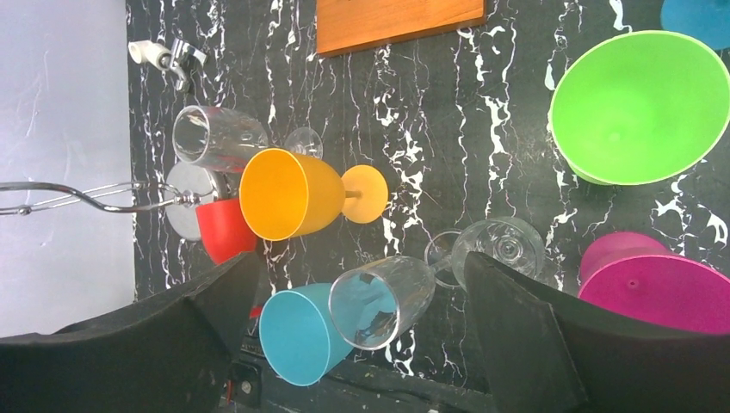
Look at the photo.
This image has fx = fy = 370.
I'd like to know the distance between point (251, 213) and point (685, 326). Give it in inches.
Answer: About 13.3 inches, straight-line.
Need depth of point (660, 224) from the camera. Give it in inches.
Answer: The camera is 13.0 inches from point (660, 224).
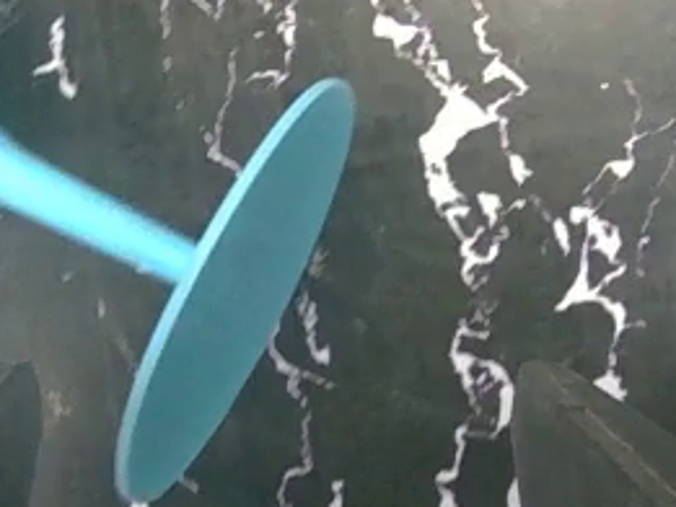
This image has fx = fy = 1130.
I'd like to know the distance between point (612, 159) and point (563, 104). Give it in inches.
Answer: About 0.5 inches, straight-line.
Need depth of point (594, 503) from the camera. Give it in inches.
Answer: The camera is 4.4 inches from point (594, 503).
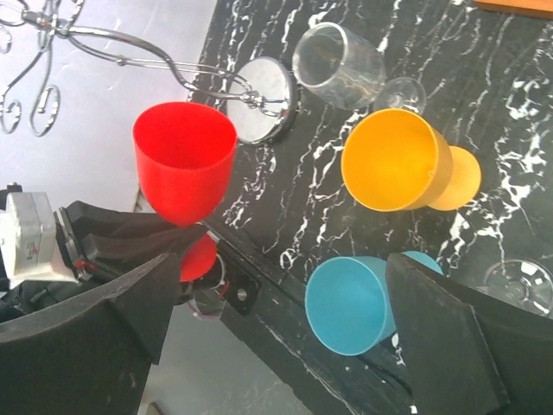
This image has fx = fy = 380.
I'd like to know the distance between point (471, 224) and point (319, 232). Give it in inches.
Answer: About 8.1 inches, straight-line.
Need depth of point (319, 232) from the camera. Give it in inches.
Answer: The camera is 21.4 inches from point (319, 232).
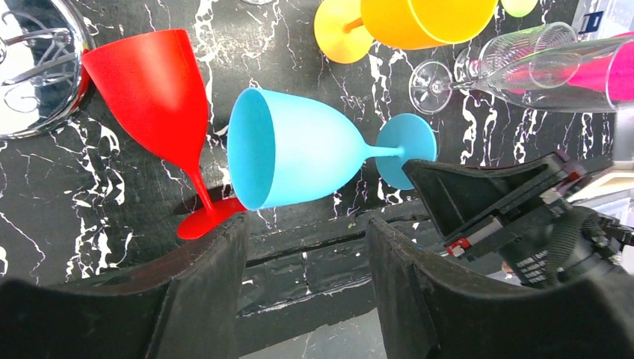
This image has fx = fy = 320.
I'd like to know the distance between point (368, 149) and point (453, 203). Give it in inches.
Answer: About 3.3 inches, straight-line.
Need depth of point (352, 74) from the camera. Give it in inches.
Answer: The camera is 15.0 inches from point (352, 74).
